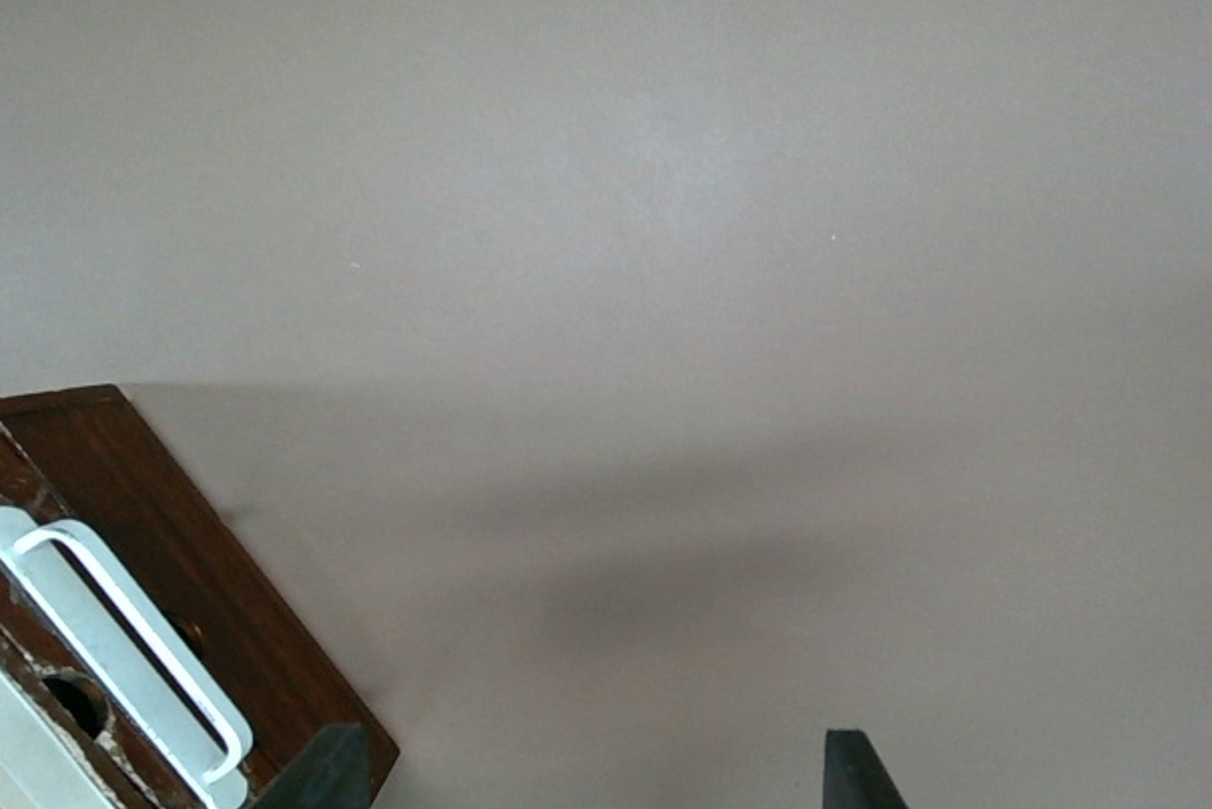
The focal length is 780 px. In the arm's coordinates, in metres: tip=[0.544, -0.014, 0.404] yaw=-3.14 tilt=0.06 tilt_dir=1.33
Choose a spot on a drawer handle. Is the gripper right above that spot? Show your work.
Drawer handle: pixel (207, 763)
Going straight down, the gripper lands at: (635, 398)
Gap right in the image ≈ -0.244 m
Gap up in the image ≈ -0.183 m
Image right, in the arm's axes = (cos(yaw), sin(yaw)) = (cos(-3.14), sin(-3.14)) = (-1.000, -0.002)
Image up, in the arm's axes = (-sin(yaw), cos(yaw)) = (0.002, -1.000)
Move = gap right · image right + gap up · image up = -0.244 · (-1.000, -0.002) + (-0.183) · (0.002, -1.000) = (0.244, 0.183) m
Target = tip + move = (0.544, -0.014) + (0.244, 0.183) = (0.788, 0.169) m
Distance to move = √(0.244² + 0.183²) = 0.305 m
Lined up (within 0.02 m)? 0.305 ≥ 0.02, so no
